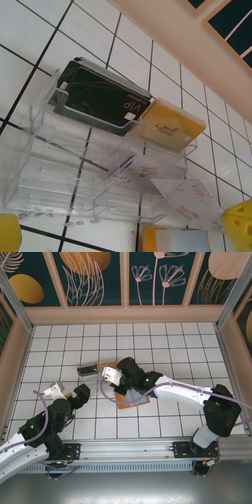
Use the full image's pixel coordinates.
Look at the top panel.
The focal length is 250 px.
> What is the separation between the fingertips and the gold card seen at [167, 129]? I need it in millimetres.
Approx. 205 millimetres
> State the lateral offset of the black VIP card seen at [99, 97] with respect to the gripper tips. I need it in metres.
Left by 0.040 metres
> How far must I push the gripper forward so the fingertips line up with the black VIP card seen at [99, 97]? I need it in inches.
Approx. 6.2 inches
